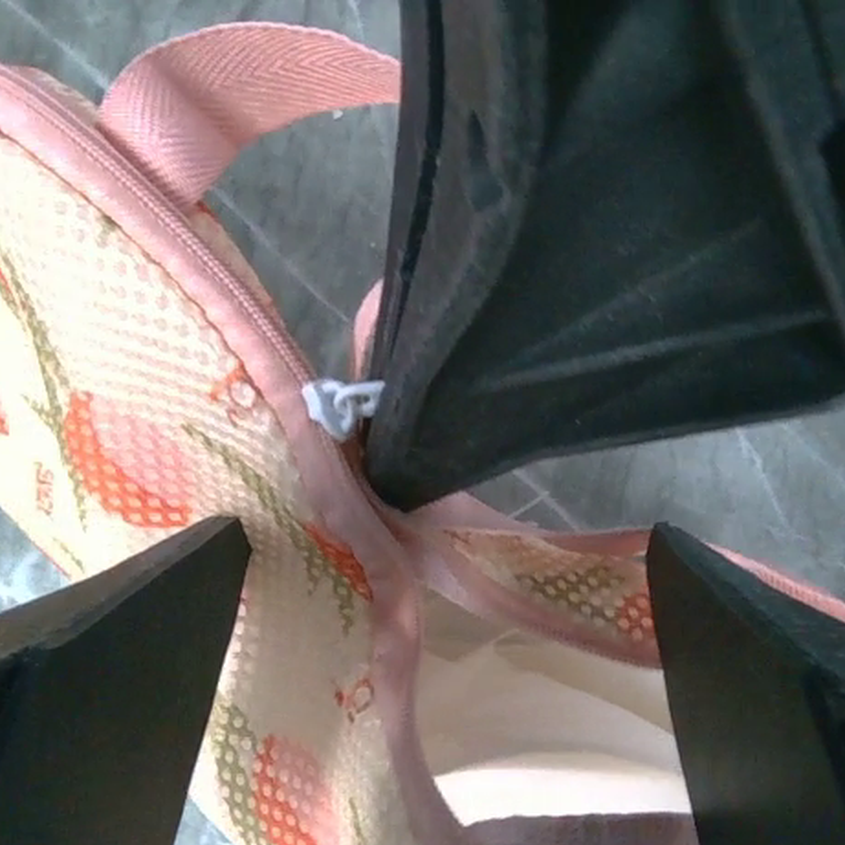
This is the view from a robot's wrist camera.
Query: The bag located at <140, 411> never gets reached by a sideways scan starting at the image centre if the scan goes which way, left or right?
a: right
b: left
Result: a: right
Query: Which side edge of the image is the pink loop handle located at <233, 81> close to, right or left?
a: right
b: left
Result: b: left
